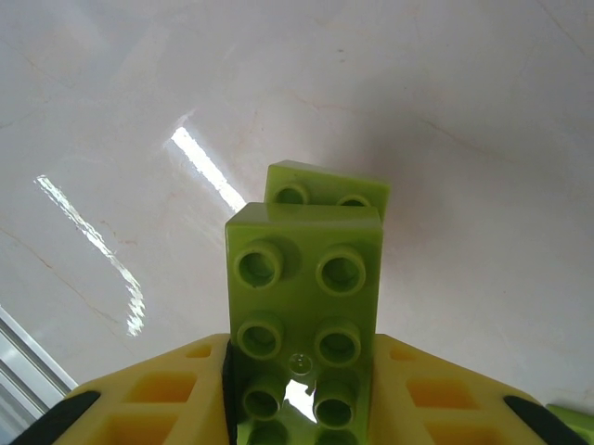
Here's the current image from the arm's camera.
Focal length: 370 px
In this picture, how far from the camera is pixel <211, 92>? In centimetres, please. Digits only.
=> 14.9
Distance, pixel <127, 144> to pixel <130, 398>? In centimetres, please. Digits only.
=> 13.2
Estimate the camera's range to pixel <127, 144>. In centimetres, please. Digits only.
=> 16.6
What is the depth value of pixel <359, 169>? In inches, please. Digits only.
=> 5.7
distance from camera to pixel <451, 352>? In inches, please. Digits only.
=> 6.3
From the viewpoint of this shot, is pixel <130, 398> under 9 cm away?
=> Yes
